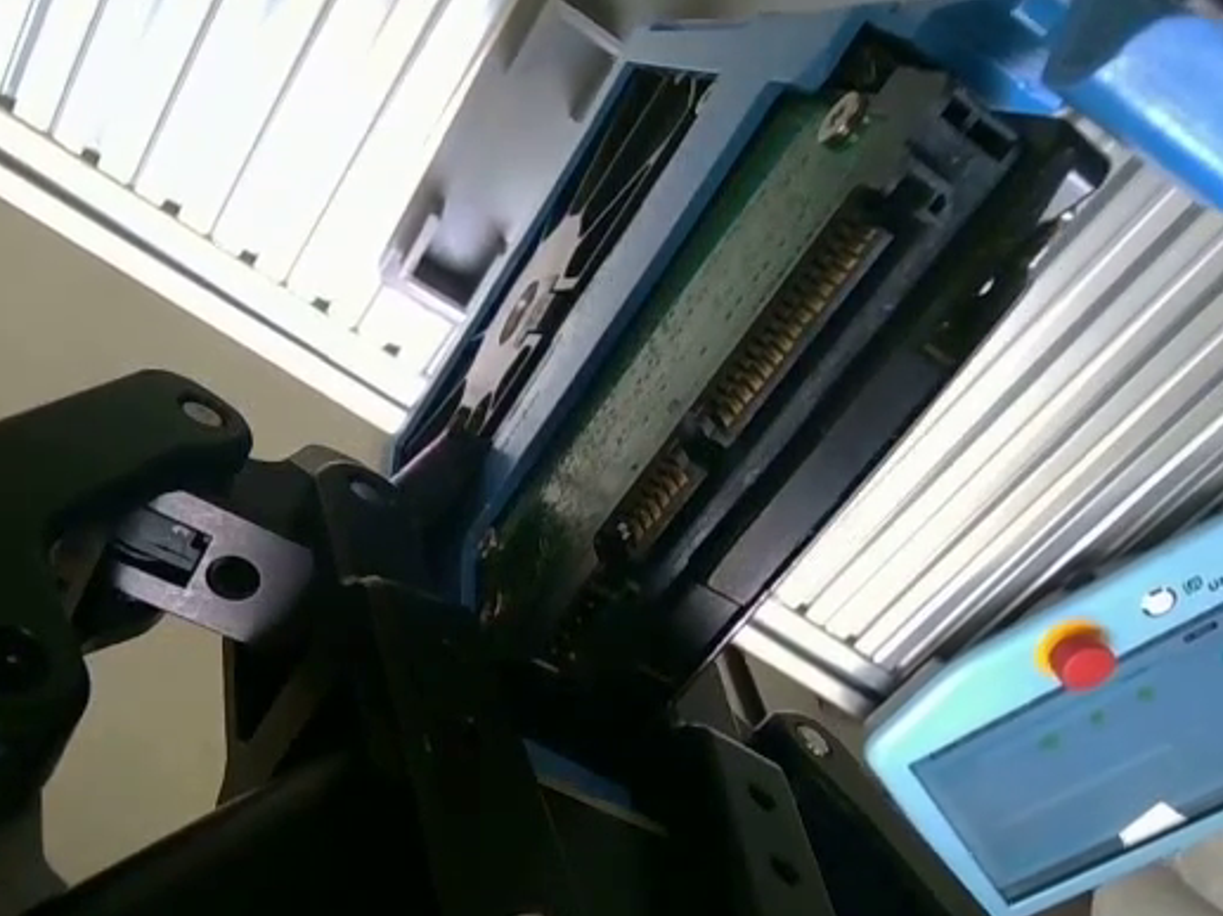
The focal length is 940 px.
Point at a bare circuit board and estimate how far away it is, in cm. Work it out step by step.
Location: (777, 247)
Edges: (514, 638), (902, 70)
Size in pixels = √((902 - 514)² + (638 - 70)²) = 688 px
Actual size ≈ 7.4 cm
Distance from the camera = focal length × actual size / size in pixels = 940 × 7.4 / 688 = 10.1 cm
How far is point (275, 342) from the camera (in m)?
0.475
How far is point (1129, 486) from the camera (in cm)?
49.9
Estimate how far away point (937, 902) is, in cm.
9.9
